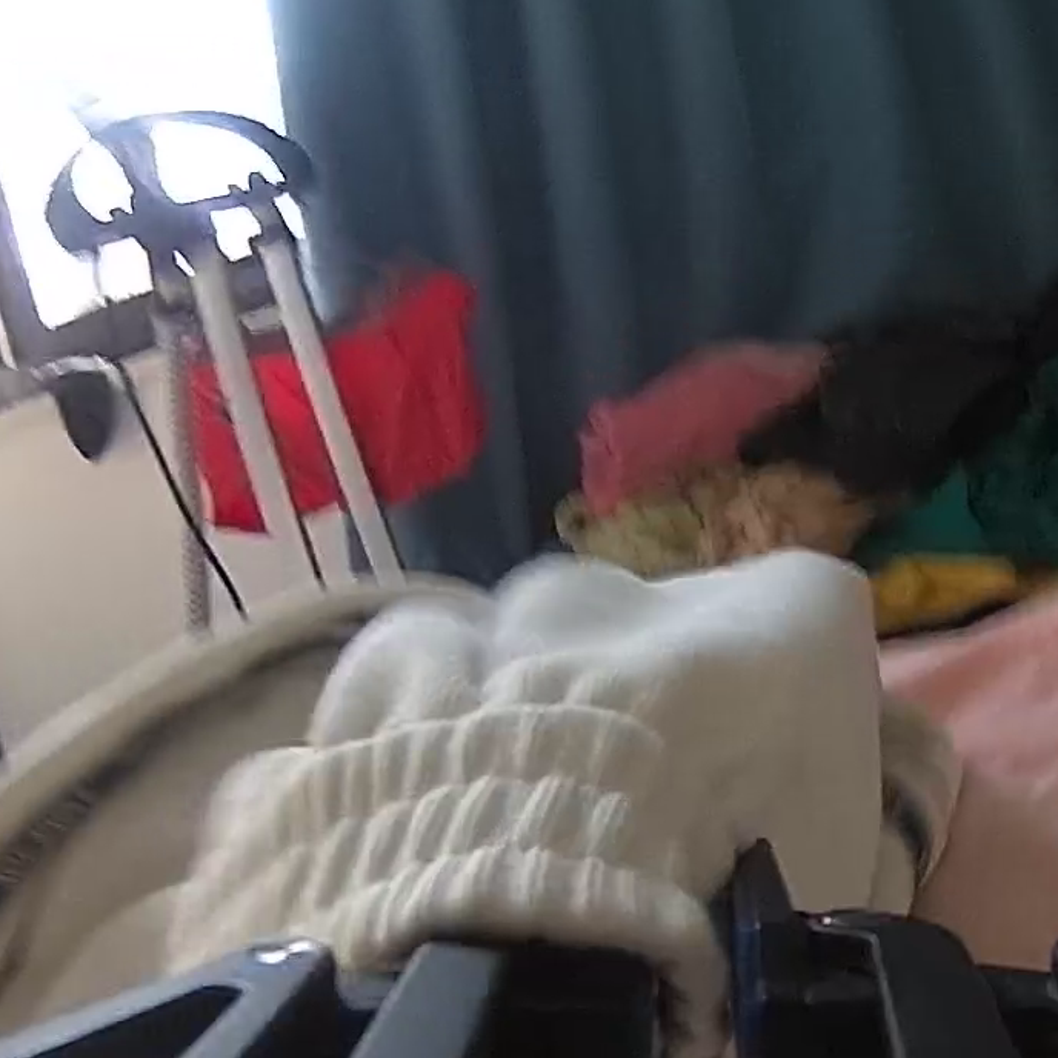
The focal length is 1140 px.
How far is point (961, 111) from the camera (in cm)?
134.7
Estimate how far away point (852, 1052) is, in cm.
9.2
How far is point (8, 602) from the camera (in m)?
1.559
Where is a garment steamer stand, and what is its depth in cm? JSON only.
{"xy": [176, 229], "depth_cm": 87.1}
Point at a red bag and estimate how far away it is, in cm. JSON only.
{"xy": [406, 375], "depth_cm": 105.4}
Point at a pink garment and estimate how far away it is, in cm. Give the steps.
Pixel: (688, 423)
Endpoints: (581, 472), (824, 351)
Size in the image = √((824 − 581)² + (472 − 351)²) = 271 px
Physical size ≈ 31.3 cm
Depth = focal length × physical size ÷ size in the image = 1140 × 31.3 ÷ 271 = 131.7 cm
